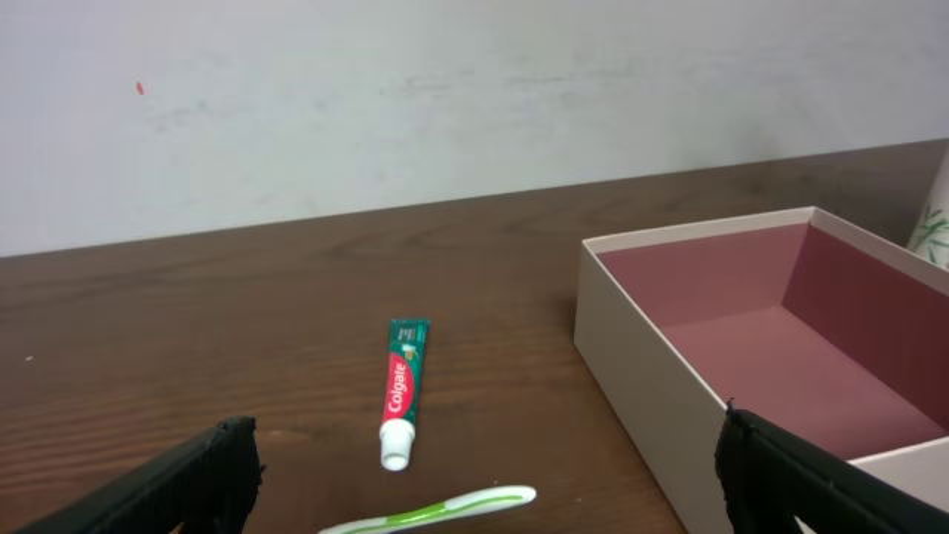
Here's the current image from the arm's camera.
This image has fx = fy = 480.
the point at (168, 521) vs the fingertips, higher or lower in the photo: lower
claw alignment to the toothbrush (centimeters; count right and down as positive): (1, 15)
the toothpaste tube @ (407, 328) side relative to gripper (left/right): left
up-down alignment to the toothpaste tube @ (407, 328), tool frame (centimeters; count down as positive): 14
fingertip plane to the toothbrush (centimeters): 11
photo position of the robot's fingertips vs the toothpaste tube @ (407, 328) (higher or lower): lower
